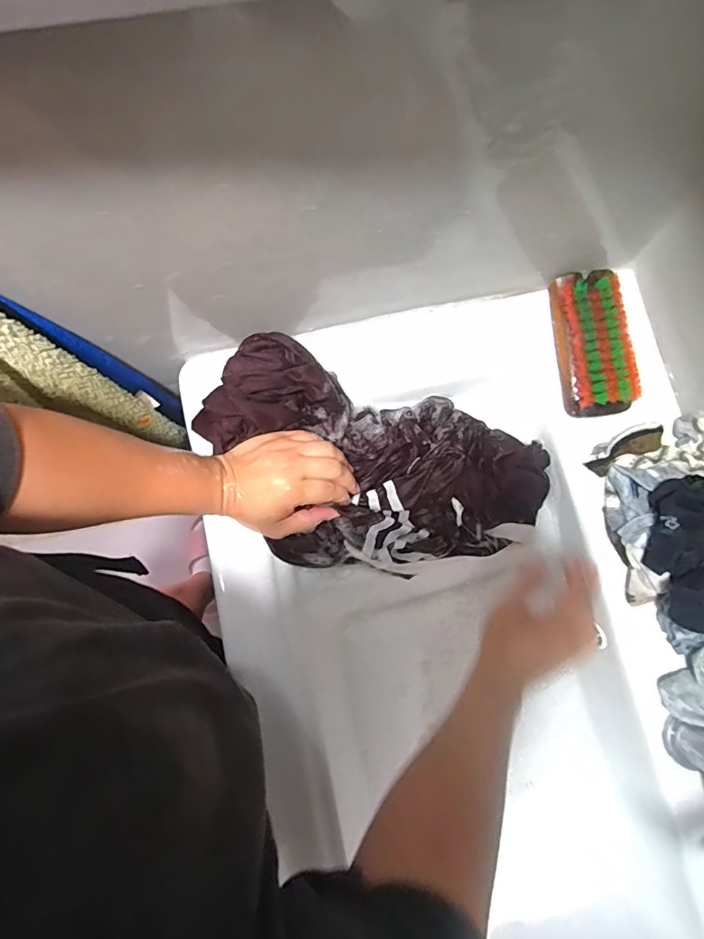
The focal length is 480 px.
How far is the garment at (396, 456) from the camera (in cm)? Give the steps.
Edges: (198, 413), (520, 541)
Physical span ≈ 33.6 cm
Span in the image = √((520 − 198)² + (541 − 413)²) = 347 px
Distance from the camera = focal length × physical span / span in the image = 480 × 33.6 / 347 = 46.5 cm
